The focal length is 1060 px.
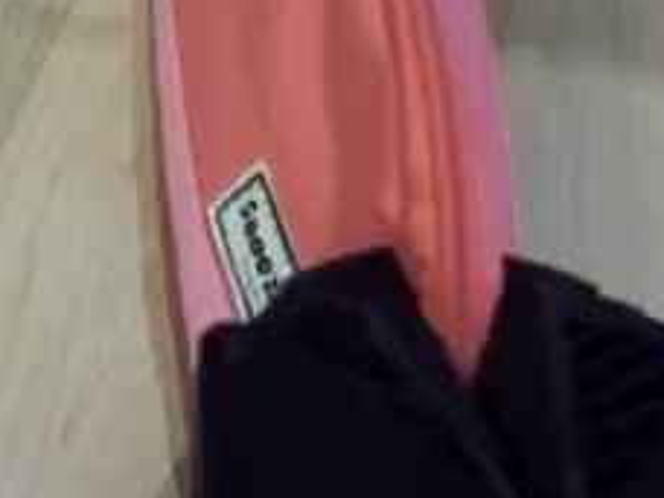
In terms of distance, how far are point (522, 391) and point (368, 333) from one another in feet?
0.08

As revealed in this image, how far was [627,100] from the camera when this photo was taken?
354 millimetres

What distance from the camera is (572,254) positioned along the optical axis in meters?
0.31

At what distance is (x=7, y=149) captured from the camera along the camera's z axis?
0.28 m

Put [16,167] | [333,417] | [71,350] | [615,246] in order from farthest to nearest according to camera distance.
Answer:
1. [615,246]
2. [16,167]
3. [71,350]
4. [333,417]

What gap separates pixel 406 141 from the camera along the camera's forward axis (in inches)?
7.63

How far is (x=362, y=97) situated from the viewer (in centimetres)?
20.2

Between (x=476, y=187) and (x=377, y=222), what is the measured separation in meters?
0.02

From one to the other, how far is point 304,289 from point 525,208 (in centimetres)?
15.7

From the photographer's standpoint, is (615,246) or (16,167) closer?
(16,167)

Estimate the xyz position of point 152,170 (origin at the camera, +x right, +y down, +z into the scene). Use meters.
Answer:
(-0.050, -0.022, 0.291)

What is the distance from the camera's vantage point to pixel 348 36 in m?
0.21

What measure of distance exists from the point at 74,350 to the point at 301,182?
83 mm

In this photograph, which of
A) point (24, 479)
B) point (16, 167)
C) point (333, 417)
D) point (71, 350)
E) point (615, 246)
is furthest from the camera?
point (615, 246)

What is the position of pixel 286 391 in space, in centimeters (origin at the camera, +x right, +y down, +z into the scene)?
(-0.7, 2.0, 15.3)

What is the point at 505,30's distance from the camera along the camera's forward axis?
36.0cm

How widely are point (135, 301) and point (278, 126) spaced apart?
76 millimetres

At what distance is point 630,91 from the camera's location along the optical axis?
0.36m

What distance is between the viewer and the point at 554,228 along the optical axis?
0.32 meters

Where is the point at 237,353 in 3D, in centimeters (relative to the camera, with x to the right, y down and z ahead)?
(-1.4, 1.6, 16.0)

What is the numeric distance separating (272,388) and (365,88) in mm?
71

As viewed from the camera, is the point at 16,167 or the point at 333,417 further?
the point at 16,167
